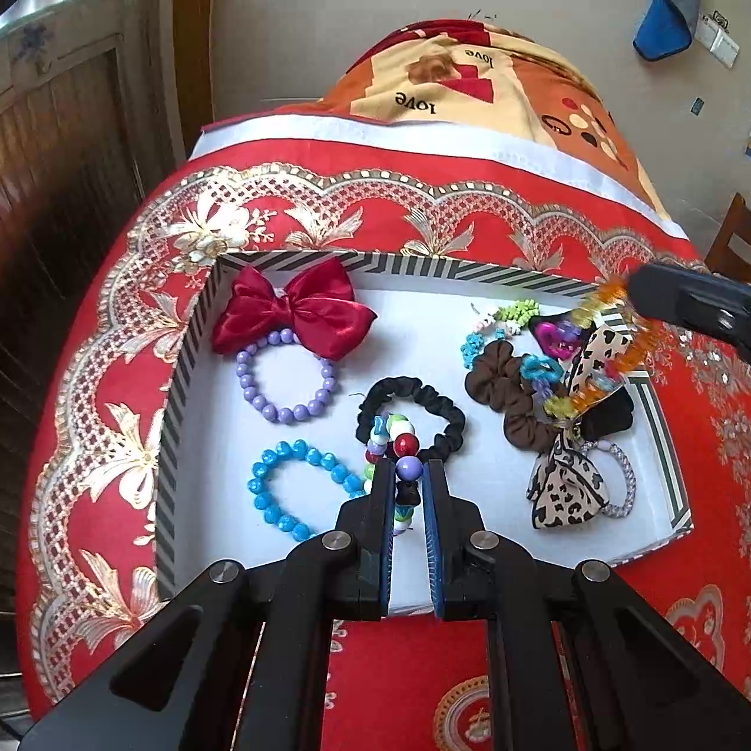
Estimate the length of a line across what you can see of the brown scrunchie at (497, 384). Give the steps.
Actual size ≈ 7.6 cm
Edges: (478, 356), (553, 443)
Size in the image = √((553 - 478)² + (443 - 356)²) = 115 px
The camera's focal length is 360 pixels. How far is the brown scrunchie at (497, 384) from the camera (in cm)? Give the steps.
Distance from the camera = focal length · actual size / size in the image = 360 · 7.6 / 115 = 23.8 cm
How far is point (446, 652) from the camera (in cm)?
16.2
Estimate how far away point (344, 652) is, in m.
0.154
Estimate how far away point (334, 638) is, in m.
0.157
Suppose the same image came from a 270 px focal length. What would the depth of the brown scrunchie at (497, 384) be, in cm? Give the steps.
Distance from the camera = focal length · actual size / size in the image = 270 · 7.6 / 115 = 17.8 cm
